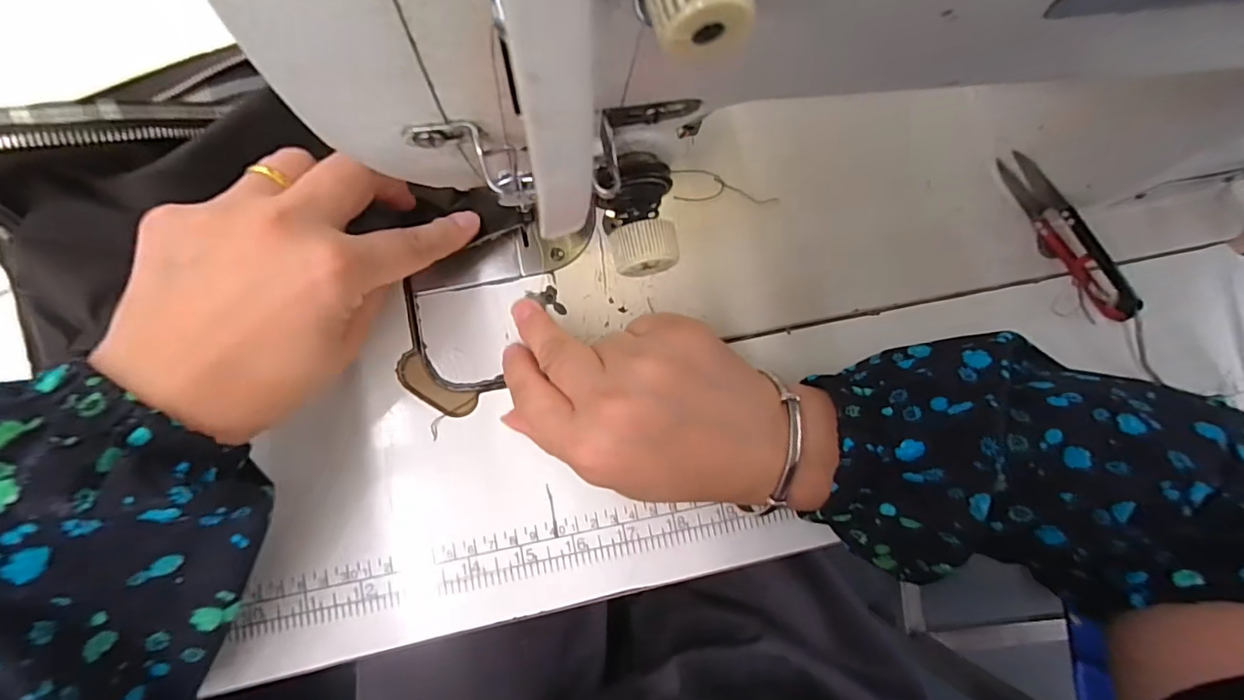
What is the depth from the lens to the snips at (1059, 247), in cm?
29.6
